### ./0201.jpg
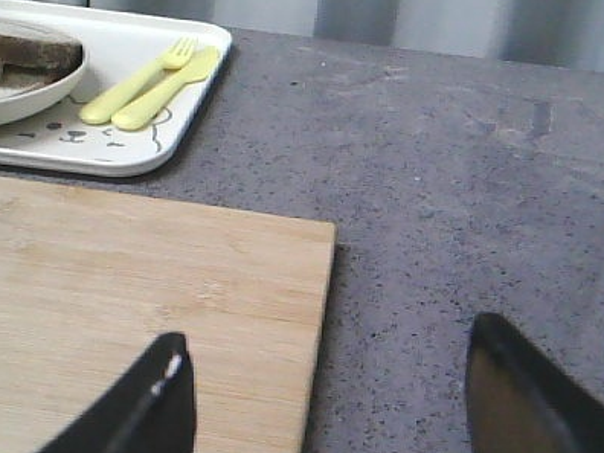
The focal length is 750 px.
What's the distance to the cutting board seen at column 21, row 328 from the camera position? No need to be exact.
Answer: From the lens, the cutting board seen at column 21, row 328 is about 13 inches away.
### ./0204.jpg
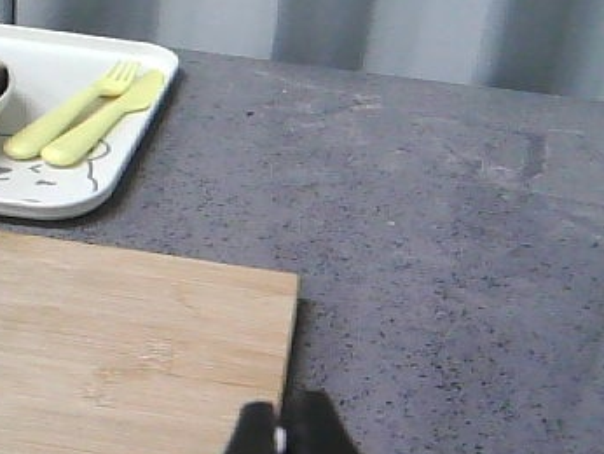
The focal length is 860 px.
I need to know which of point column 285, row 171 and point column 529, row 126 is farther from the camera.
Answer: Depth comparison of point column 285, row 171 and point column 529, row 126: the farther is point column 529, row 126.
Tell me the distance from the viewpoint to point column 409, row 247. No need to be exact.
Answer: Looking through the camera, point column 409, row 247 is about 19 inches away.
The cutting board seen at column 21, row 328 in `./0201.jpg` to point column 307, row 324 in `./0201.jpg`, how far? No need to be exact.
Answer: From the cutting board seen at column 21, row 328 in `./0201.jpg` to point column 307, row 324 in `./0201.jpg` it is 5 inches.
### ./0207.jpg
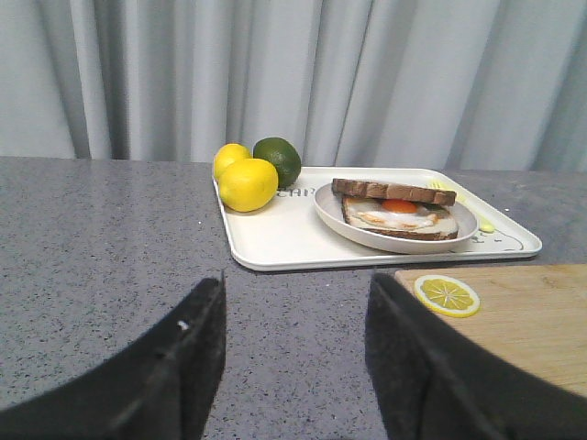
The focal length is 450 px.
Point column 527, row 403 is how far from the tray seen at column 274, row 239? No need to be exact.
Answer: The direct distance between the tray seen at column 274, row 239 and point column 527, row 403 works out to 18 inches.
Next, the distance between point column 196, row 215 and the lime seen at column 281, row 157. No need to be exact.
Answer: The actual distance between point column 196, row 215 and the lime seen at column 281, row 157 is close to 6 inches.
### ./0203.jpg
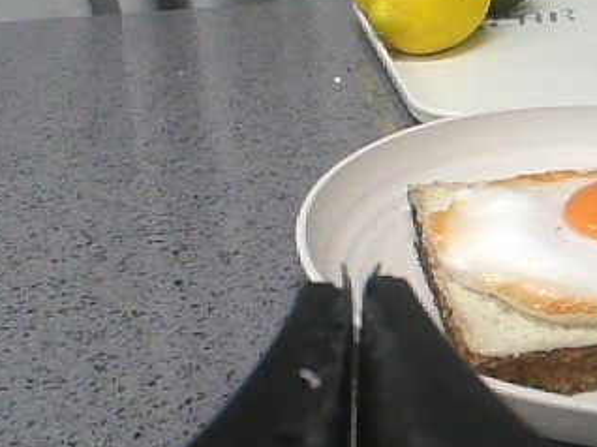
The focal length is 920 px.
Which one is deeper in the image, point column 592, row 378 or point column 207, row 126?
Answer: Measured from the camera, the farther of point column 207, row 126 and point column 592, row 378 is point column 207, row 126.
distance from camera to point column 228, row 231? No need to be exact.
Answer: Point column 228, row 231 appears at a camera distance of 14 inches.
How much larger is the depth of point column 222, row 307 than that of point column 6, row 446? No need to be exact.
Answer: The depth of point column 222, row 307 exceeds that of point column 6, row 446 by 2 inches.
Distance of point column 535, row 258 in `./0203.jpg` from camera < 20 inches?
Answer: yep
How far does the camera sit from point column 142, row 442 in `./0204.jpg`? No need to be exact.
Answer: Looking through the camera, point column 142, row 442 in `./0204.jpg` is about 12 inches away.
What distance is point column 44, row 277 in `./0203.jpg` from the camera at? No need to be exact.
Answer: The camera is separated from point column 44, row 277 in `./0203.jpg` by 13 inches.
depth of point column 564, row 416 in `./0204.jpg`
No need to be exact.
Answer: Point column 564, row 416 in `./0204.jpg` has a depth from the camera of 14 inches.
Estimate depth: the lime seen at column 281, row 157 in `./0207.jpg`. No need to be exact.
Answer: The estimated depth of the lime seen at column 281, row 157 in `./0207.jpg` from the camera is 24 inches.
